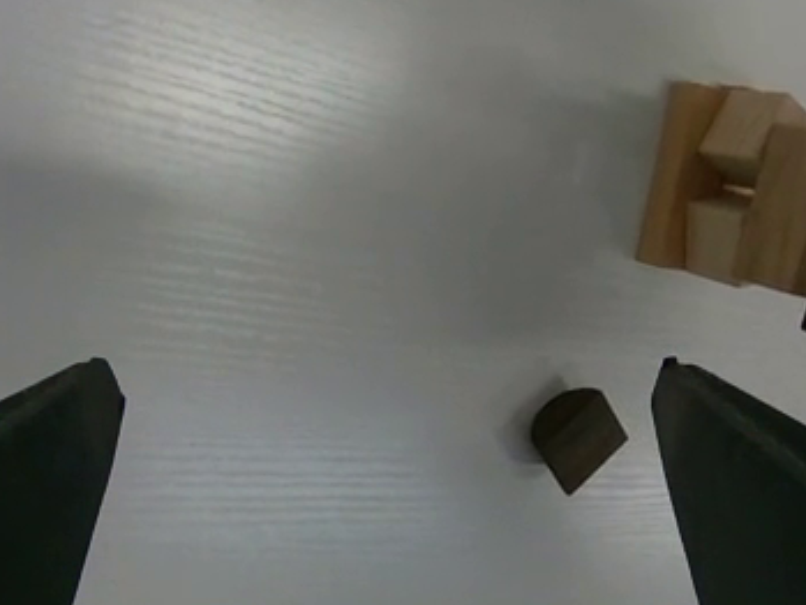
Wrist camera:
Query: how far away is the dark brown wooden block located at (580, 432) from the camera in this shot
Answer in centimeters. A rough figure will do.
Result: 36 centimetres
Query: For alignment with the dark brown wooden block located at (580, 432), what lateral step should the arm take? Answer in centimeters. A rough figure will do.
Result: 7 centimetres to the right
